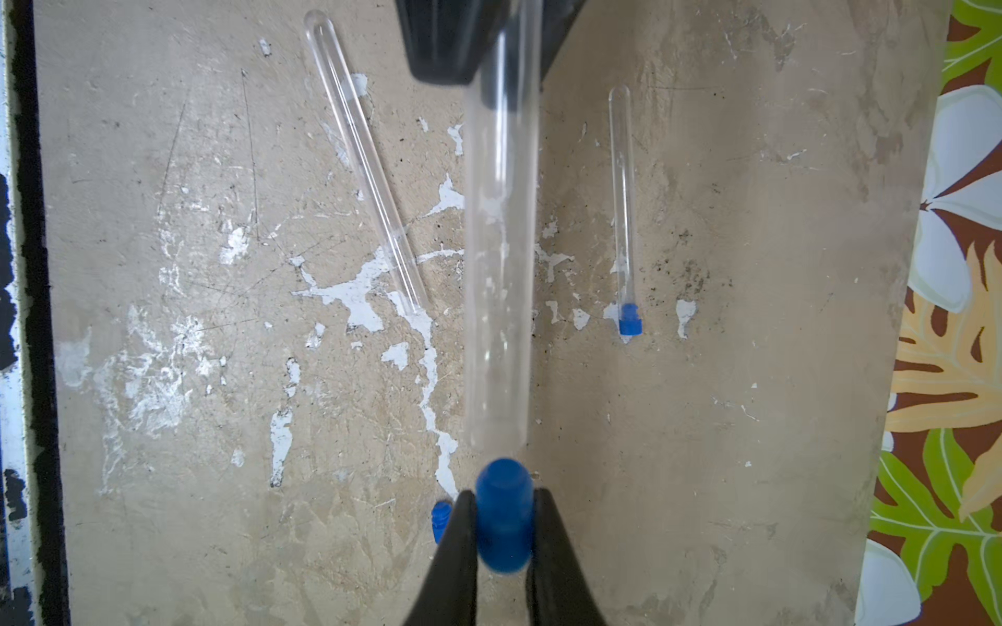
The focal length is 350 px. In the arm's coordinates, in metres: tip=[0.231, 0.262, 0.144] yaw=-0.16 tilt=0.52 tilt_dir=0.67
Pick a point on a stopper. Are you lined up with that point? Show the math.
Stopper: at (503, 520)
Where the gripper would land: (501, 512)
Offset right in the image ≈ -0.005 m
Offset up in the image ≈ 0.008 m (as if seen from straight overhead; perspective puts the point's pixel below the landing spot)
Image right, in the arm's axes = (cos(yaw), sin(yaw)) = (cos(-0.16), sin(-0.16)) = (0.987, -0.159)
Image up, in the arm's axes = (-sin(yaw), cos(yaw)) = (0.159, 0.987)
Move = offset right × image right + offset up × image up = -0.005 × (0.987, -0.159) + 0.008 × (0.159, 0.987) = (-0.004, 0.009) m
New position = tip + move = (0.231, 0.262) + (-0.004, 0.009) = (0.227, 0.271) m
Length of the move = √((-0.004)² + 0.009²) = 0.010 m
Lined up (within 0.02 m)? 0.010 < 0.02, so yes
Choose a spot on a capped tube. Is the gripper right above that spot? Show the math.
Capped tube: at (623, 206)
Where the gripper would land: (501, 512)
Offset right in the image ≈ 0.144 m
Offset up in the image ≈ 0.108 m
Image right, in the arm's axes = (cos(yaw), sin(yaw)) = (cos(-0.16), sin(-0.16)) = (0.987, -0.159)
Image up, in the arm's axes = (-sin(yaw), cos(yaw)) = (0.159, 0.987)
Move = offset right × image right + offset up × image up = 0.144 × (0.987, -0.159) + 0.108 × (0.159, 0.987) = (0.159, 0.084) m
New position = tip + move = (0.231, 0.262) + (0.159, 0.084) = (0.390, 0.346) m
Length of the move = √(0.159² + 0.084²) = 0.180 m
Lined up (within 0.02 m)? 0.180 ≥ 0.02, so no
